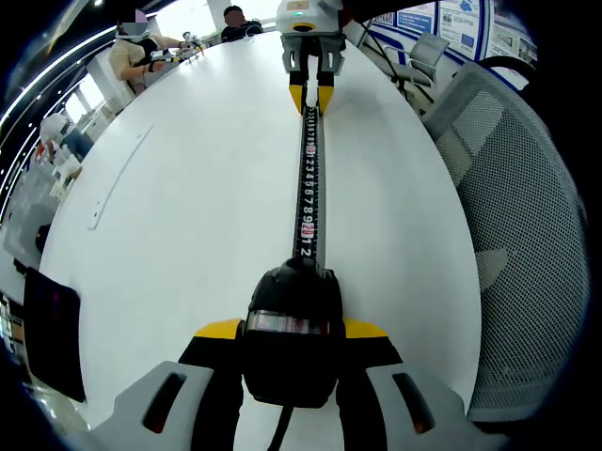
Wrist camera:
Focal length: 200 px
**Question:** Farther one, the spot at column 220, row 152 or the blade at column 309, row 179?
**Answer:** The spot at column 220, row 152

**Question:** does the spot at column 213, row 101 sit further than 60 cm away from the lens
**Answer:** Nope

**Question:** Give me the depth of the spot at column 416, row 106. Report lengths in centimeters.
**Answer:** ~152.9 cm

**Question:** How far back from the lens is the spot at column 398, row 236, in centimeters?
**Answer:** ~17.9 cm

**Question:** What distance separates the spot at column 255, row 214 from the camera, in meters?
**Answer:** ~0.205 m

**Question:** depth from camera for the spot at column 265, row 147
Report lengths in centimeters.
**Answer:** ~25.0 cm

